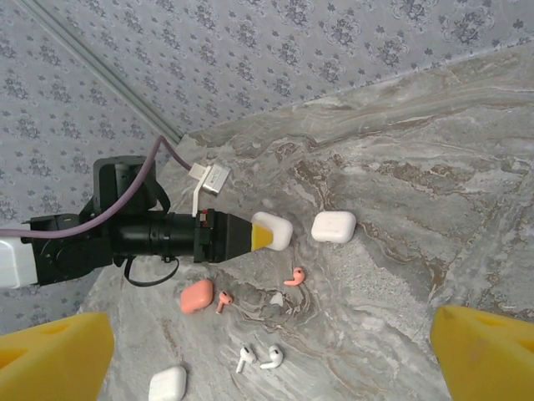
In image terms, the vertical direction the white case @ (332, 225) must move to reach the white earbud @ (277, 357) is down.
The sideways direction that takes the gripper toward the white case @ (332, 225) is right.
